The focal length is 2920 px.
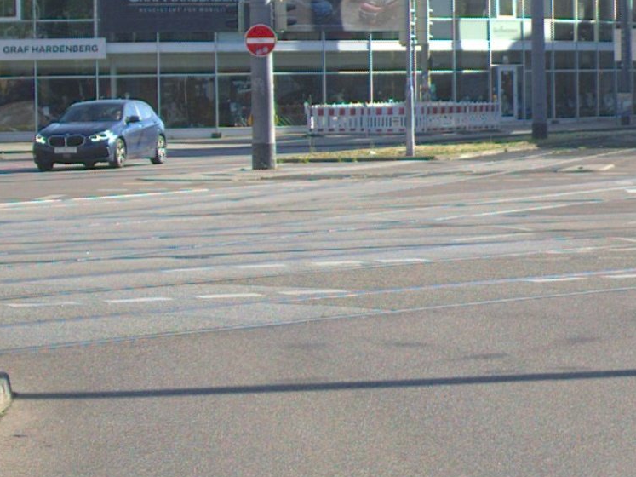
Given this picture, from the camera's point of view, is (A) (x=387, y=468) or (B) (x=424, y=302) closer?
(A) (x=387, y=468)

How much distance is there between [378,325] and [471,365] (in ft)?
8.29

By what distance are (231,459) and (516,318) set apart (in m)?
7.26

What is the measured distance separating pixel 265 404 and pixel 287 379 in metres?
1.12

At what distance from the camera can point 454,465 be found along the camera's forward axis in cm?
1239

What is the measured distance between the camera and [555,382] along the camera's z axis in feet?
51.7

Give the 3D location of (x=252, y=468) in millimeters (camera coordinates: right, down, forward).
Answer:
(-274, 960, 12287)

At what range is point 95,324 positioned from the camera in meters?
19.4

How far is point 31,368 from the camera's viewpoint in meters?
16.3

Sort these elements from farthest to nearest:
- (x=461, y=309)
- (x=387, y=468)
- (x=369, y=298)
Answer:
1. (x=369, y=298)
2. (x=461, y=309)
3. (x=387, y=468)

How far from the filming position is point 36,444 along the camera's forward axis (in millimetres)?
12995

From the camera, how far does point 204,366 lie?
16435 mm

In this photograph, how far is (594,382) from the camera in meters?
15.8

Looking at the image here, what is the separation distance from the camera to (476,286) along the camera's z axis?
2255 cm

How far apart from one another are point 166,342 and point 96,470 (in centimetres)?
591

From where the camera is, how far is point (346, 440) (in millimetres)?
13286

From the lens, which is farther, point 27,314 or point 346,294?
point 346,294

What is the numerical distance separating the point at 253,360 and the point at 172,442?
3644 millimetres

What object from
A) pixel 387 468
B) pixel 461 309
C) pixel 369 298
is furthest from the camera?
pixel 369 298

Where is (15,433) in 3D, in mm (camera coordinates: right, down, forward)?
(-1367, 878, 13282)

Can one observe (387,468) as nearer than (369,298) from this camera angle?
Yes

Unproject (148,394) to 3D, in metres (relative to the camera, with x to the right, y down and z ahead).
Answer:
(-0.87, 0.80, 15.03)

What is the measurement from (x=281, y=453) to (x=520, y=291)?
9289 mm
